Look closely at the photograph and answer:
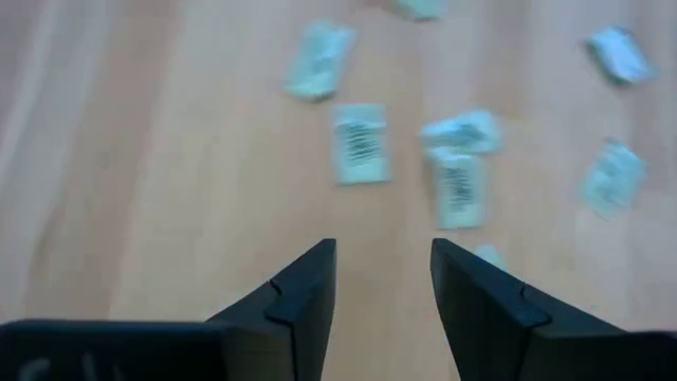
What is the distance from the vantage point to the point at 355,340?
236 millimetres

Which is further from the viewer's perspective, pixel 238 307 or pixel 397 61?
pixel 397 61

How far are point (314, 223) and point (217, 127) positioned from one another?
98 mm

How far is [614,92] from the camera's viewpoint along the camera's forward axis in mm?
294

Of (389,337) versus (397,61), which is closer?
(389,337)

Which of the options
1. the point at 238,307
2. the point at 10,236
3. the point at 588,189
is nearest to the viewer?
the point at 238,307

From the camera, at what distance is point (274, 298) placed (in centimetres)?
6.6

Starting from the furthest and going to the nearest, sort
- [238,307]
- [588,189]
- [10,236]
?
[588,189] → [10,236] → [238,307]

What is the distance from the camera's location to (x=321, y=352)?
0.269ft

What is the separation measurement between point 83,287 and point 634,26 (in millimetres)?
489

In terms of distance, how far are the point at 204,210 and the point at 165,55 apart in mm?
118

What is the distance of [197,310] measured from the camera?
0.226 metres

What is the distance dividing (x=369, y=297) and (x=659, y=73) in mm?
325

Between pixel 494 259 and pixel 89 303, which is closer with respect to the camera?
pixel 89 303

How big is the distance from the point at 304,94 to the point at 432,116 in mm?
101

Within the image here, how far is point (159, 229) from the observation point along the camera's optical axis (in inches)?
9.09

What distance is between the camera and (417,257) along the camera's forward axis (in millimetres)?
250

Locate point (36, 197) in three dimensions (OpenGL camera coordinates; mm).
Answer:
(-202, -2, -224)

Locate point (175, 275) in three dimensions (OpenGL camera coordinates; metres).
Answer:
(-0.111, -0.054, -0.228)

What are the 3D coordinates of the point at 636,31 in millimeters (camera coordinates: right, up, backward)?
(266, 147, -306)

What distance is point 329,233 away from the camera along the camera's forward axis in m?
0.245

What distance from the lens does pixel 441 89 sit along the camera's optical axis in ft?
0.896

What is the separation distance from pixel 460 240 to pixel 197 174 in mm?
197
